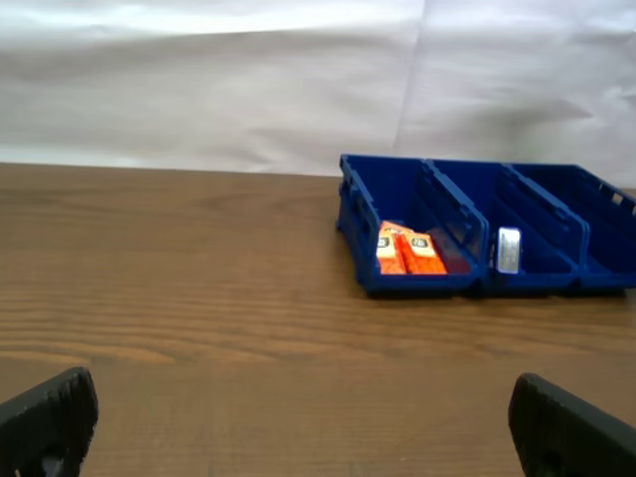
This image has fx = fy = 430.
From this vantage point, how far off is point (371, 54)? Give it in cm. 54.1 centimeters
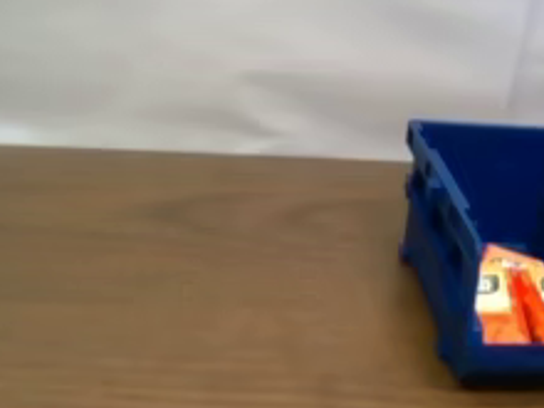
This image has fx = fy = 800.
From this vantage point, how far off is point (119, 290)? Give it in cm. 44.2 centimeters
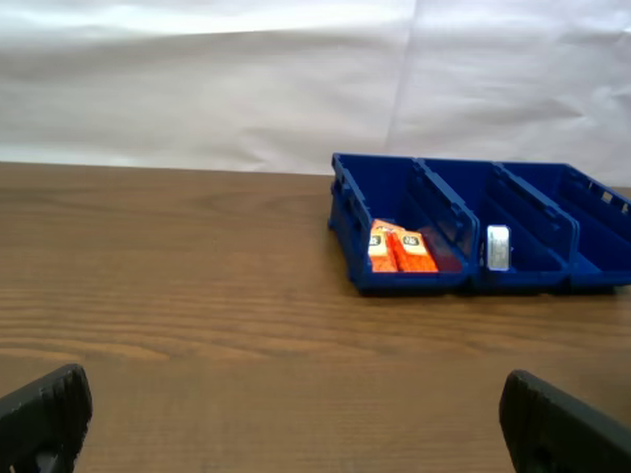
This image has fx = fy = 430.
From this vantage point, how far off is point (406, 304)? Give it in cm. 39.1 centimeters
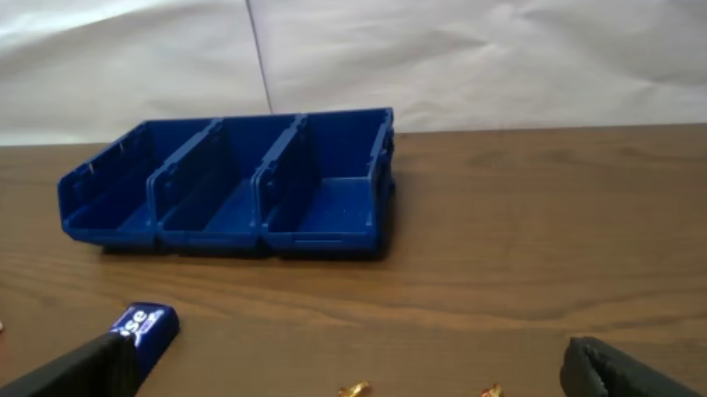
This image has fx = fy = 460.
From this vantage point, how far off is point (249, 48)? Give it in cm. 59.4 centimeters
